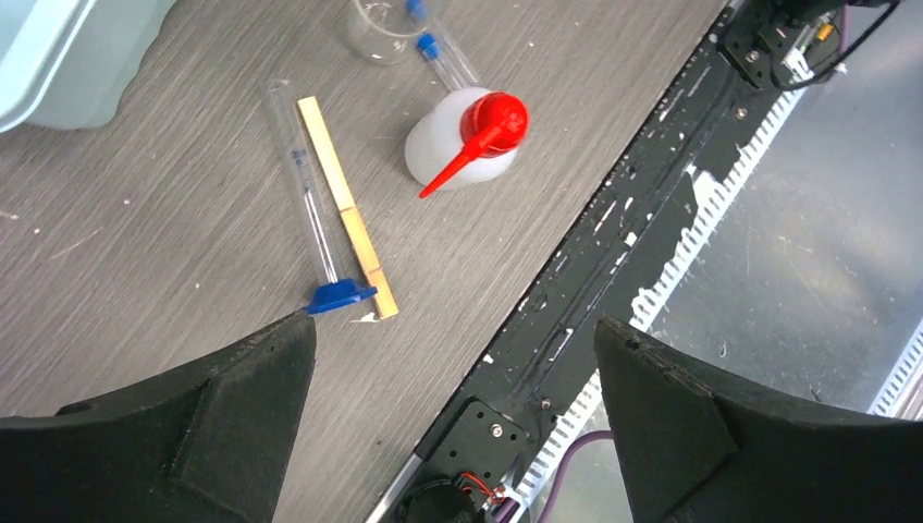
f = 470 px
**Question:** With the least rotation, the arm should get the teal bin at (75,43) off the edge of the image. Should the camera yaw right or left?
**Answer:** right

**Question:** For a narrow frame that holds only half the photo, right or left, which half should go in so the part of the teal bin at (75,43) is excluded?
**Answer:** right

